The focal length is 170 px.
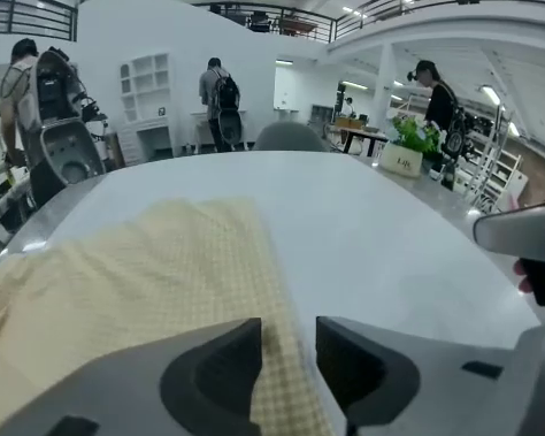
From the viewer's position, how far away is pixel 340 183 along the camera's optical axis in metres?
0.333

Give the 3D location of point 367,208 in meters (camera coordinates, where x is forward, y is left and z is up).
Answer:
(0.255, -0.152, 0.017)

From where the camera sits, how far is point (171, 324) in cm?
10.9

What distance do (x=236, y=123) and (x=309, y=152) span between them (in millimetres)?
2133

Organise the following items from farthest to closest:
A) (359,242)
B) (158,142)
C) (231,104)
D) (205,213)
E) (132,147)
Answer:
(158,142) → (132,147) → (231,104) → (205,213) → (359,242)

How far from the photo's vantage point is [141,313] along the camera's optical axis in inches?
4.45

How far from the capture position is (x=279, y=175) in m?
0.349

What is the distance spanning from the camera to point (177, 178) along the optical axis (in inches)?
12.97

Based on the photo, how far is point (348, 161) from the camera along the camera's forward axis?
18.40 inches

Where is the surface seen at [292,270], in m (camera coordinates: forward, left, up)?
(0.157, -0.019, -0.050)

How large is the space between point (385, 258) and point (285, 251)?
0.374 feet

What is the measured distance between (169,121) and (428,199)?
359.2 centimetres

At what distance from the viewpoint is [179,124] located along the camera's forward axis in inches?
116.95

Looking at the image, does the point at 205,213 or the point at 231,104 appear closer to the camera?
the point at 205,213

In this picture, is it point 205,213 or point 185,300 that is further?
point 205,213

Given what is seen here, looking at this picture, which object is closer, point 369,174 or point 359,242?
point 359,242

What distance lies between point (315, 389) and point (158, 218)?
0.257 metres

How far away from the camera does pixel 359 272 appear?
154mm

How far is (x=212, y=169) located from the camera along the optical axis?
36.8 cm

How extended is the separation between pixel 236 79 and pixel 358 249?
151.39 inches

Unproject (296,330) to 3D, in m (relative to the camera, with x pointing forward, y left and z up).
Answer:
(0.110, -0.016, -0.081)

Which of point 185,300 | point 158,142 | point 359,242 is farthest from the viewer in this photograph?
point 158,142
